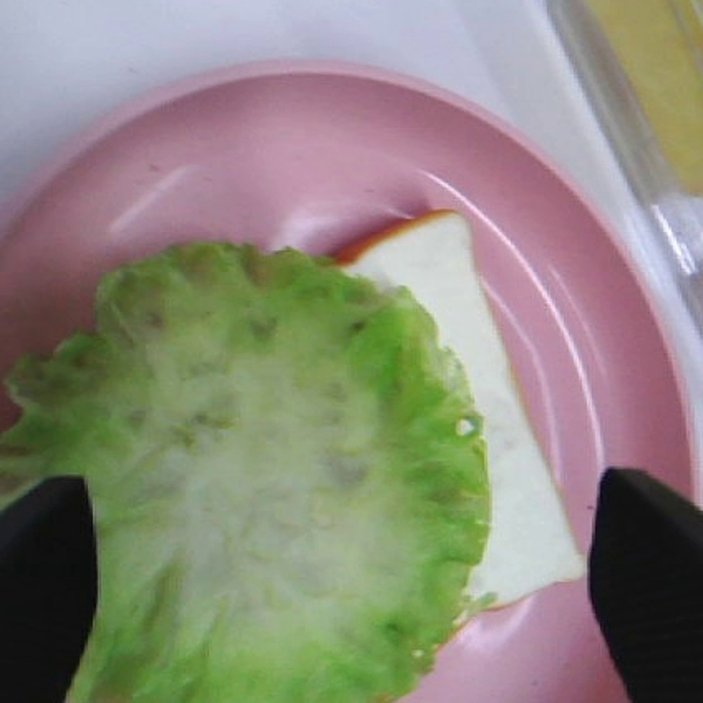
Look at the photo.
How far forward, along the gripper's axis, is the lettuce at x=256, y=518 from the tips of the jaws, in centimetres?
5.3 centimetres in the pointing direction.
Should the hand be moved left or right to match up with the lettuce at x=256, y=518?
Going by the photo, left.
